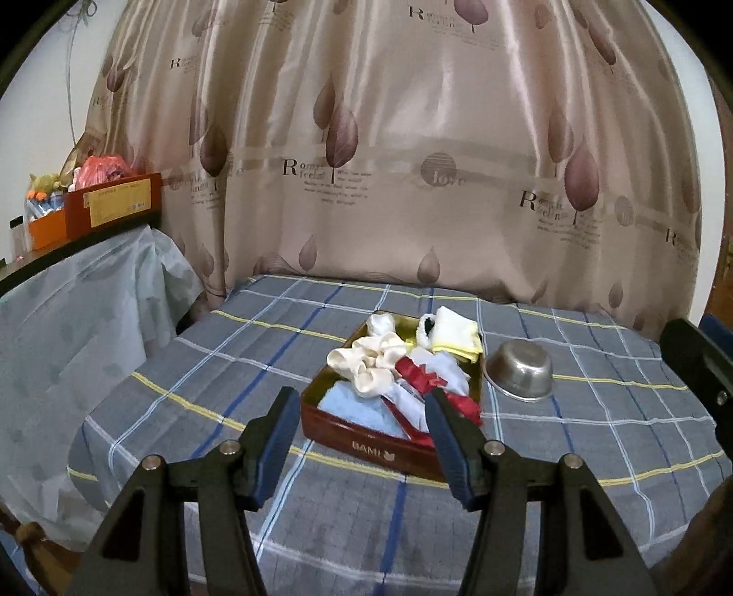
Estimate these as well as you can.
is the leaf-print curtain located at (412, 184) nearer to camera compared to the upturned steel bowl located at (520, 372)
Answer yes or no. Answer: no
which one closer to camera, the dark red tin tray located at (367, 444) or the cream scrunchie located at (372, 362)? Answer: the dark red tin tray
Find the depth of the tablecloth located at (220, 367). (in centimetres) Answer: 36.3 cm
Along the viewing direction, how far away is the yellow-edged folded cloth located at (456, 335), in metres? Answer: 0.359 m
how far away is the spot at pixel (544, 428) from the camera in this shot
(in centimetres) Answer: 28.1 cm
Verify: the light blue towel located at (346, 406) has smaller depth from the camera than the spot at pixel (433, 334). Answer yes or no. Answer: yes
